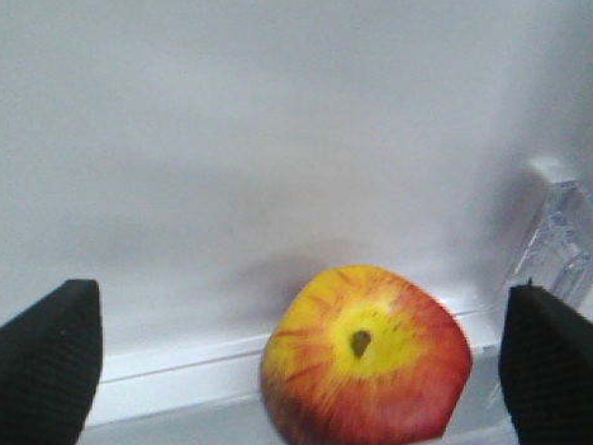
If you stretched a string from the point at (x=80, y=397) straight to the point at (x=304, y=170), how long would it be? Round it. -> 5 inches.
Tell me the distance from the viewpoint to the point at (x=304, y=170). Round it. -> 9 inches.
Is the point at (x=549, y=228) less than 20 inches away from where the picture was taken? Return a boolean. -> True
The point at (x=84, y=150) vs the point at (x=80, y=397): is the first one farther from the camera? Return a boolean. -> True
camera to the point at (x=280, y=143) distance pls
Round it. -> 9 inches.
what is distance of the point at (x=569, y=240) to the camera
Round it. -> 10 inches.
In this picture, how far from the camera is the point at (x=10, y=142)? Round it. -> 8 inches.
